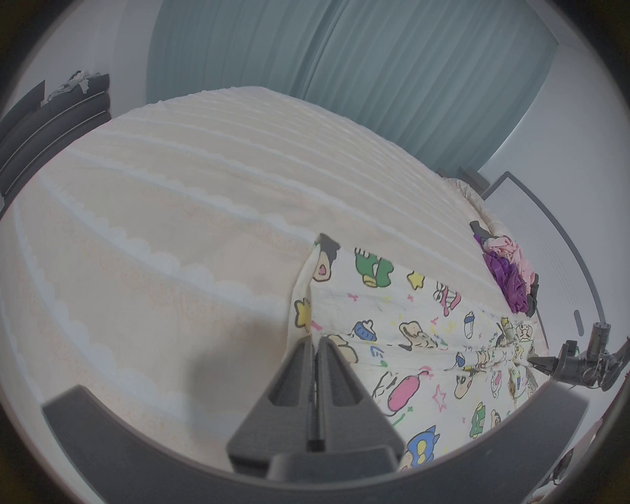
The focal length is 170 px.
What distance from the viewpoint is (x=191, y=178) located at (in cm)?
15.0

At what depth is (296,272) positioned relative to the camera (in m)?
0.134

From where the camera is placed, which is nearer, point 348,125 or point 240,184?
point 240,184

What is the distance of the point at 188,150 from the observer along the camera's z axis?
0.177 m

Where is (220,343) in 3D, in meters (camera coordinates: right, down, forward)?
(-0.056, 0.054, 0.085)

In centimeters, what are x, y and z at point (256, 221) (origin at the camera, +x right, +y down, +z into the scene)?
(-5.3, -2.8, 14.9)

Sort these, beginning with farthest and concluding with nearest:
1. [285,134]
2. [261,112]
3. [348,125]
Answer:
[348,125], [261,112], [285,134]

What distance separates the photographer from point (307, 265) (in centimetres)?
14.1

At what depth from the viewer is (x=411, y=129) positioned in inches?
40.99

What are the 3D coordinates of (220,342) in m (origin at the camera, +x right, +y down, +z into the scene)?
(-0.055, 0.053, 0.086)

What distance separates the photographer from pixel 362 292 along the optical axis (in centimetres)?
14.3

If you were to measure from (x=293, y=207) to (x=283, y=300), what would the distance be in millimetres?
102

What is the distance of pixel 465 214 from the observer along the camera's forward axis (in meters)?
0.617

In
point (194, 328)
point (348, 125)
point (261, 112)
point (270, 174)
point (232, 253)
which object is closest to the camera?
point (194, 328)

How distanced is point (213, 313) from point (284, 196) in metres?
0.139

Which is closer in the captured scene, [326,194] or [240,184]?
[240,184]

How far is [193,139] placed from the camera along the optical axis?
196mm

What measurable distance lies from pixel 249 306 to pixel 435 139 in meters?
1.700

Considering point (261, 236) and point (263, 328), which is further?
point (261, 236)

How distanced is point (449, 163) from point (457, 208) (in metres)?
1.130

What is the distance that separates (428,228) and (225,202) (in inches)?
13.58

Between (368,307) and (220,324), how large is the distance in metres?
0.112

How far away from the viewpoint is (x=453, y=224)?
41.0cm
